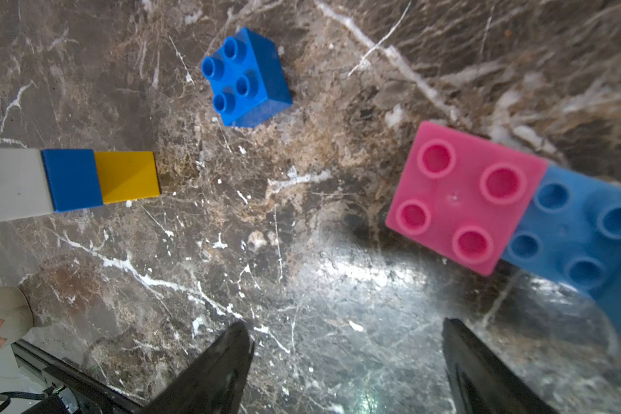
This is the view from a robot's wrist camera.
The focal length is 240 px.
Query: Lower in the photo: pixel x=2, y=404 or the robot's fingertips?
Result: pixel x=2, y=404
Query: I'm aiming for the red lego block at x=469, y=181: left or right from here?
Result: right
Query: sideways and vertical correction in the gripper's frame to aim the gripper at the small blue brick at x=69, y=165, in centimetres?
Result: left: 15.5, up: 4.1
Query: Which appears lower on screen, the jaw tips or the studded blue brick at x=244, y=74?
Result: the jaw tips
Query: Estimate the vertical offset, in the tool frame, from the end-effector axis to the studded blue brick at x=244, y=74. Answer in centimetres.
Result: up: 8.4
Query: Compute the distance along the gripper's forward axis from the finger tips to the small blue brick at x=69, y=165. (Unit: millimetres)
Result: 64
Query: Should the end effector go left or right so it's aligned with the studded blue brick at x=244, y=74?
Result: left
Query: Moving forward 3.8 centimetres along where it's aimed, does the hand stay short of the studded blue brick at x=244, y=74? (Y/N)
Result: Y
